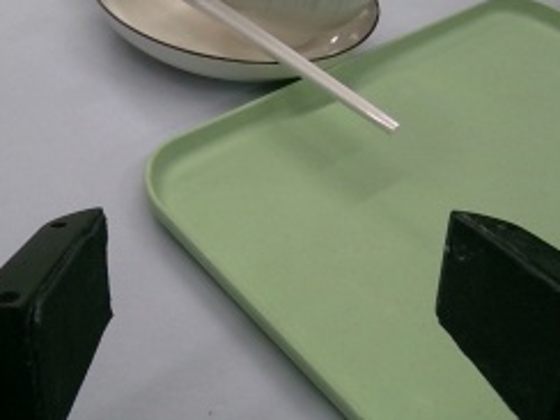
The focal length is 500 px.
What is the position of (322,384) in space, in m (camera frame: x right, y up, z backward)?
(0.014, -0.061, -0.173)

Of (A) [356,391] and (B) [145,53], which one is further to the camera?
(B) [145,53]

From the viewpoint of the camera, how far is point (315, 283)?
8.24 inches

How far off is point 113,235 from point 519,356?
16.9 centimetres

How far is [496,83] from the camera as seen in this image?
349 mm

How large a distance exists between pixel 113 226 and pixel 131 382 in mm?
72

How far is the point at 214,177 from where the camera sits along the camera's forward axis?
0.784 ft

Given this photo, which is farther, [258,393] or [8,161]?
[8,161]

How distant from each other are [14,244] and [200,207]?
8.1 cm

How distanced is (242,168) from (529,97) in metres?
0.21

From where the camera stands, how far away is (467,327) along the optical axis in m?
0.09

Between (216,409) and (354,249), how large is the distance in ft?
0.31

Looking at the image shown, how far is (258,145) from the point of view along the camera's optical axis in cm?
26.0

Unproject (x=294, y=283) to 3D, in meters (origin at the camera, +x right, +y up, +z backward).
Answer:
(0.006, -0.031, -0.207)

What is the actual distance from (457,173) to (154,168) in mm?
160

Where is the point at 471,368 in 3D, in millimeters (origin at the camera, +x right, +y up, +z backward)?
(72, -60, -195)

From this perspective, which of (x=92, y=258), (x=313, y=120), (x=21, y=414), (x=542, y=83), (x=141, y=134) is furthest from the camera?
(x=542, y=83)

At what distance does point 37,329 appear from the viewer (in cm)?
6.7

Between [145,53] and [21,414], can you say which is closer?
[21,414]

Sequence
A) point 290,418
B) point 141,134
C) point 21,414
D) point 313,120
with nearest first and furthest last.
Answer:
point 21,414, point 290,418, point 141,134, point 313,120

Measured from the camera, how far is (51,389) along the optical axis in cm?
7.0

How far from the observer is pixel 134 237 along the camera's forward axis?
0.21m

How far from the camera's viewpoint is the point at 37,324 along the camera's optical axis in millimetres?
67
